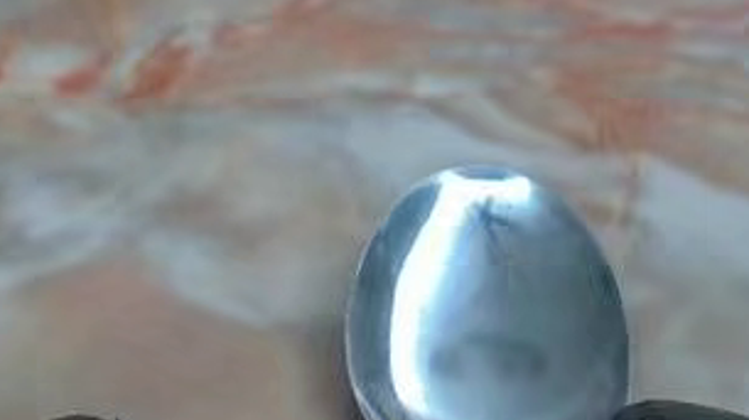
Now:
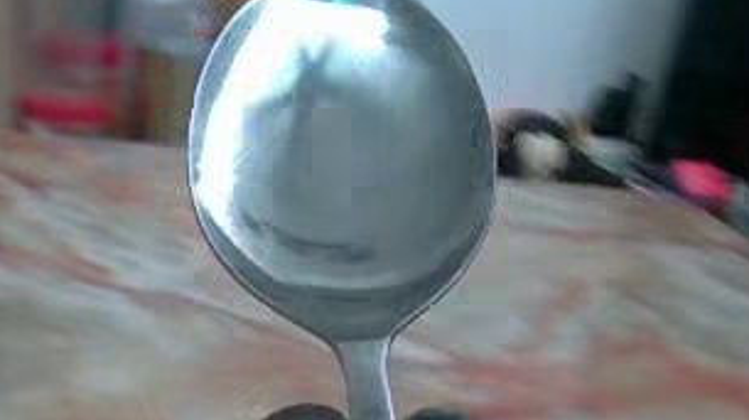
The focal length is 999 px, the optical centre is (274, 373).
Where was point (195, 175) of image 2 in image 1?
moved
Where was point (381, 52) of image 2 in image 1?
moved
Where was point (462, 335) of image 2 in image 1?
out of view
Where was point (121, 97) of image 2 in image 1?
out of view
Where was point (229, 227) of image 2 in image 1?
moved
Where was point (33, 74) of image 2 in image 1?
out of view
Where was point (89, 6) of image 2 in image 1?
out of view
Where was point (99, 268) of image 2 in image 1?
out of view
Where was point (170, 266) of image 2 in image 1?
out of view
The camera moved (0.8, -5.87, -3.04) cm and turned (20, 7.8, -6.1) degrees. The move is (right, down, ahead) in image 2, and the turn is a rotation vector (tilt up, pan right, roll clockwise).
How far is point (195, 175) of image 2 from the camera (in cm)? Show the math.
Same point in image 1: it moved, so can't triangulate
Depth by eye ≈ 12.9 cm
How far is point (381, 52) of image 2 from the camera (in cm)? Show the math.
Same point in image 1: it moved, so can't triangulate
Depth by eye ≈ 12.8 cm
